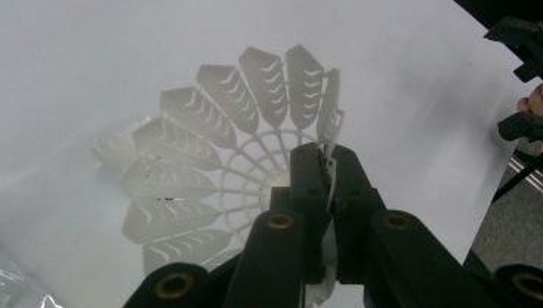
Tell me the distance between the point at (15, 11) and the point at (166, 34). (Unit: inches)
About 5.0 in
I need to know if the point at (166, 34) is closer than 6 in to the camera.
No
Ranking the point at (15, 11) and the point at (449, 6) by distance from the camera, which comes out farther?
The point at (449, 6)
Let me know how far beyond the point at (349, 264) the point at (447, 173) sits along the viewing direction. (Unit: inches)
About 10.7 in
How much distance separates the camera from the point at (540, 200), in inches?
About 47.9 in
